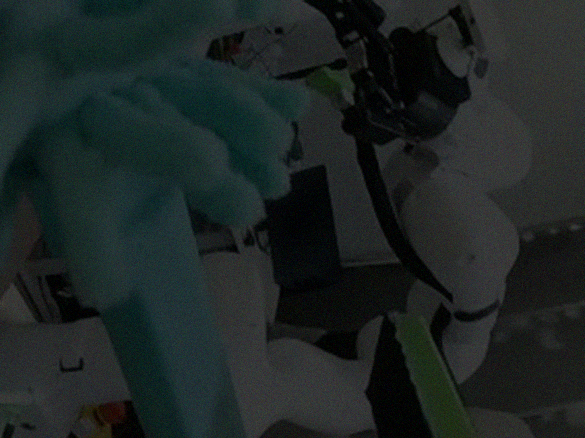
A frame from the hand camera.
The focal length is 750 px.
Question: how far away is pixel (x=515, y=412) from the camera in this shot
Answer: 3.3 m.

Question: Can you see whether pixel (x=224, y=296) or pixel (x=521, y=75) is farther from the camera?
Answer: Pixel (x=521, y=75).

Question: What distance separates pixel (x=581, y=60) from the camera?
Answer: 3.5 m.

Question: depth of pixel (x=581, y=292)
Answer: 3.7 m.

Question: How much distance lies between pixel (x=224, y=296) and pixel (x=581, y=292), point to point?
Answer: 3.2 m.

